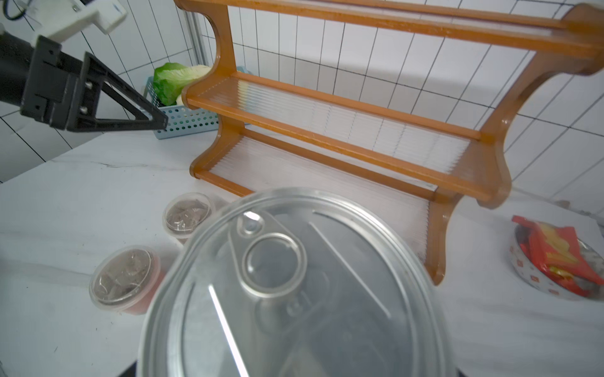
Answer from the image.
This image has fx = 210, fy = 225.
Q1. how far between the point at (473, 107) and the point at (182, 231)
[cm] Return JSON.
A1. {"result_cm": 62.5}

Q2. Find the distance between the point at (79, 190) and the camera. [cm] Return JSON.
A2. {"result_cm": 44.7}

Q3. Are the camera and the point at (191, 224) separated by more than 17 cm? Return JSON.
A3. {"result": true}

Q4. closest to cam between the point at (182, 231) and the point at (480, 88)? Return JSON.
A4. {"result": "point at (182, 231)"}

